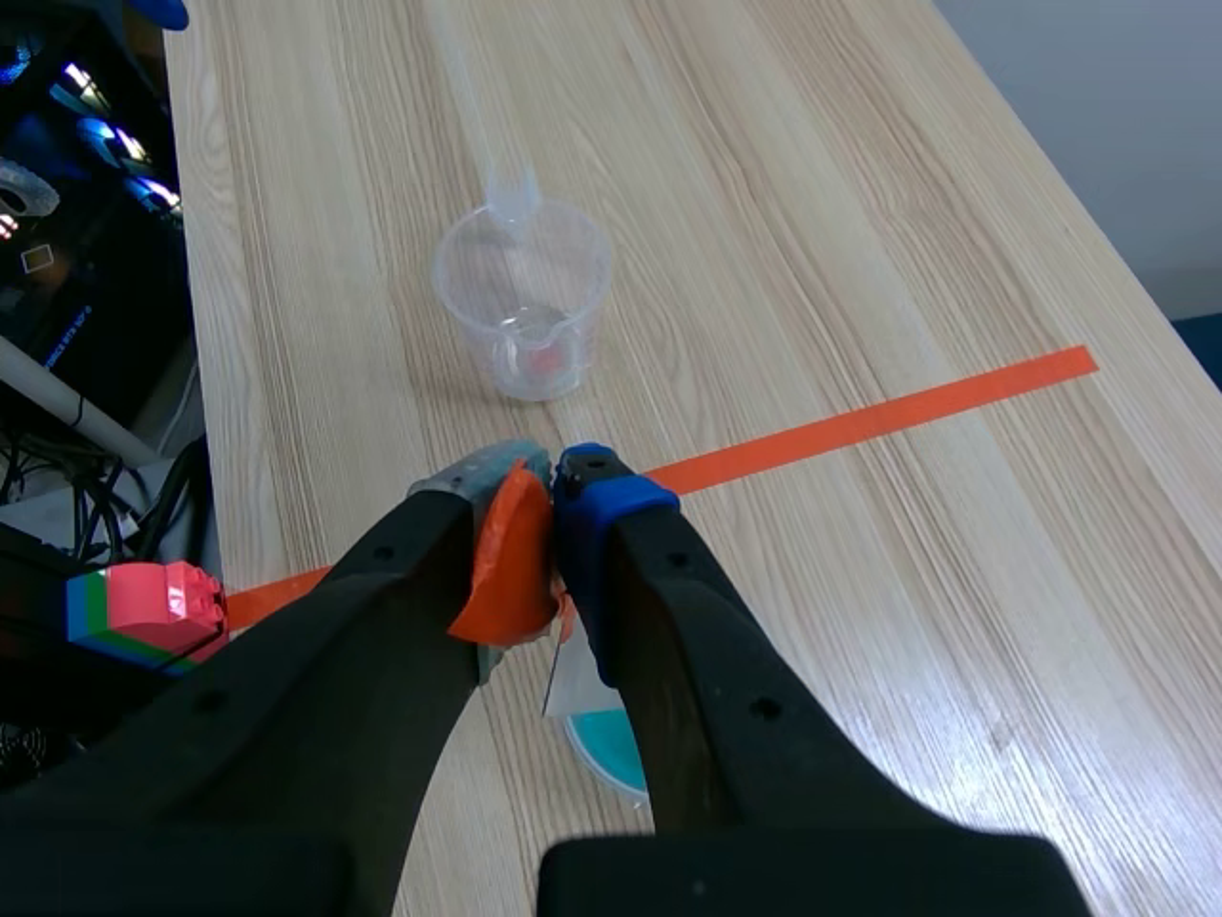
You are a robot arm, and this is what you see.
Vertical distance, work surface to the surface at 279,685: 338mm
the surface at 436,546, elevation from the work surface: 316mm
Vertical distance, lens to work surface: 407mm
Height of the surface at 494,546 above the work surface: 304mm
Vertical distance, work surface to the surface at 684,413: 0mm
